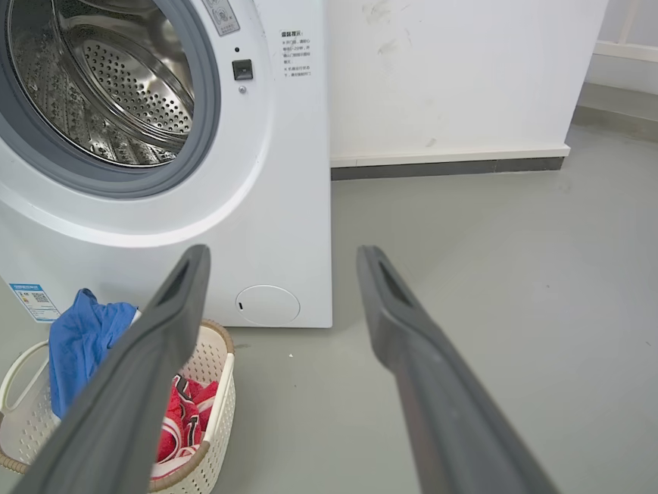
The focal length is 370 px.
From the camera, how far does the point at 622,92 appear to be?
1.460 m

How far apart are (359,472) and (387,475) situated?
38 millimetres

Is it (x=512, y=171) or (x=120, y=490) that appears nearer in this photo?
(x=120, y=490)

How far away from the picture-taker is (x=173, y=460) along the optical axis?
0.435 meters

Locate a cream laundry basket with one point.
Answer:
(216, 391)

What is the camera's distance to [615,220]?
38.56 inches

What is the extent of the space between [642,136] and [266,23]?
1441 mm

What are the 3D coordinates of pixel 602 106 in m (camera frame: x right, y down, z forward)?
(0.934, -0.484, 1.391)

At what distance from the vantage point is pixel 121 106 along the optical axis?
0.802 meters

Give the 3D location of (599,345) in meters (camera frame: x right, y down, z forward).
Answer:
(0.462, 0.170, 0.711)

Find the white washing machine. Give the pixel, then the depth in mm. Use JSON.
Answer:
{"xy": [279, 216], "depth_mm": 534}

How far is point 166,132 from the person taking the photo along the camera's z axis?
0.841 m

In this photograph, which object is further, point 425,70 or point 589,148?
point 589,148

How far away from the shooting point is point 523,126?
43.35 inches

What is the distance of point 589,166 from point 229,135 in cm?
113.6

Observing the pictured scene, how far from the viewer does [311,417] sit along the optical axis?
1.986 ft

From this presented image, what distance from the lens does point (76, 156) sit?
0.545 metres

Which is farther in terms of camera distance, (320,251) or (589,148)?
(589,148)

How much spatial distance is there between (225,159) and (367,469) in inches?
18.77
